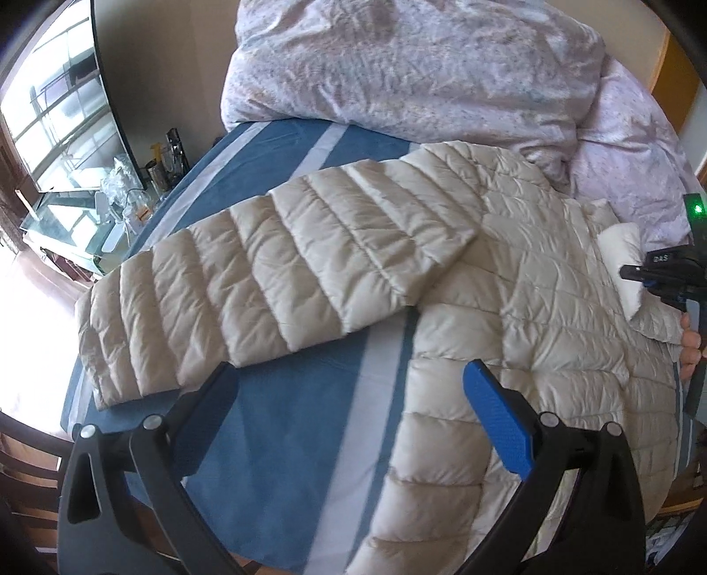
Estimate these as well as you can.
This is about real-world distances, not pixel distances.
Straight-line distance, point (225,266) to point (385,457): 197 millimeters.
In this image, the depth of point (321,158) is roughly 324 millimeters.
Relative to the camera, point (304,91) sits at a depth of 325 millimeters.
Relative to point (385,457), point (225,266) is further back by 51 millimeters.
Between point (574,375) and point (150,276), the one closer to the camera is point (574,375).
